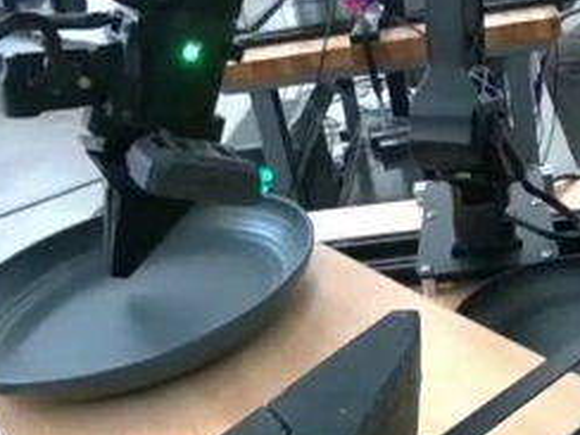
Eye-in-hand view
Question: Could you check if point 86,376 is closer to the camera than 0.2 m? Yes or no?
Answer: No

Question: Give the 3D distance separating point 267,8 and point 269,129. (in m)
Answer: 0.39

Question: In this picture, how far from the camera is point 267,8 (m)?
Answer: 1.99

Question: Camera distance of point 483,136 (m)?
Answer: 0.61

Question: whats closer to the camera point 269,136 or point 222,162
Answer: point 222,162

Question: Which one is closer up, point 269,129 or point 58,65?
Answer: point 58,65

Question: What's the as-the-crow-flies distance from point 222,162 to point 58,65 (m)?
Answer: 0.09

